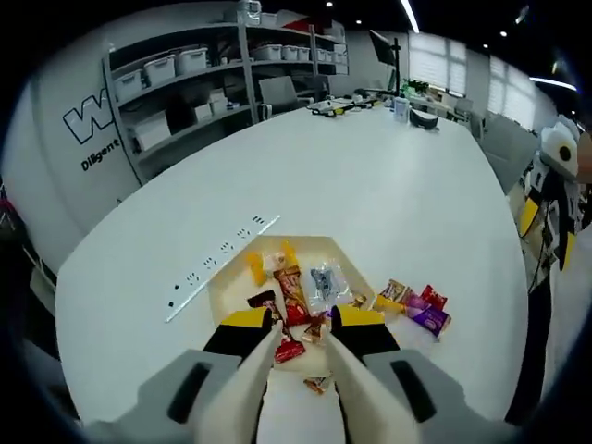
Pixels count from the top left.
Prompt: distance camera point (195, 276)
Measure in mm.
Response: approximately 286 millimeters

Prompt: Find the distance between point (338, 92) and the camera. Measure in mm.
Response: approximately 2502 millimeters

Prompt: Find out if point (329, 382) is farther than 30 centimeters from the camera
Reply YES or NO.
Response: NO

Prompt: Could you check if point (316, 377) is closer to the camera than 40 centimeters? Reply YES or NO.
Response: YES

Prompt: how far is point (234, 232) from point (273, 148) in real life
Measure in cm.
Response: approximately 40.3 centimeters

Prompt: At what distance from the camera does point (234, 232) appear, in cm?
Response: approximately 35.6 centimeters

